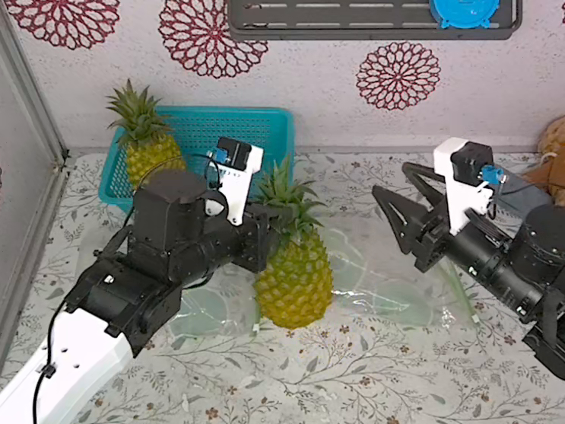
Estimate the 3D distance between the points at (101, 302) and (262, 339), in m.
0.489
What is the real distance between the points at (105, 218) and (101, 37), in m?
0.347
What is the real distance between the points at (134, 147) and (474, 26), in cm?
62.2
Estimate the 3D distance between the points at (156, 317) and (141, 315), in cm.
1.9
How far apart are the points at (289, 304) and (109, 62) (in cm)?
64.6
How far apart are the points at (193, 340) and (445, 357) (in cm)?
42.2
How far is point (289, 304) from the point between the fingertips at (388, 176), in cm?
23.6
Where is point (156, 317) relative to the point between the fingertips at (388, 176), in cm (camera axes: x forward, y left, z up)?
-11.4, 23.3, -13.6
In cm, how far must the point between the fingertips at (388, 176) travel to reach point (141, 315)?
30.4
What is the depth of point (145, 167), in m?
1.050
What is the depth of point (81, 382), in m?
0.469
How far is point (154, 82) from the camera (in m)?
1.138
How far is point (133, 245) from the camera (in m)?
0.547
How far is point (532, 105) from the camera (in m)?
1.199
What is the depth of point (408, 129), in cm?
126.4
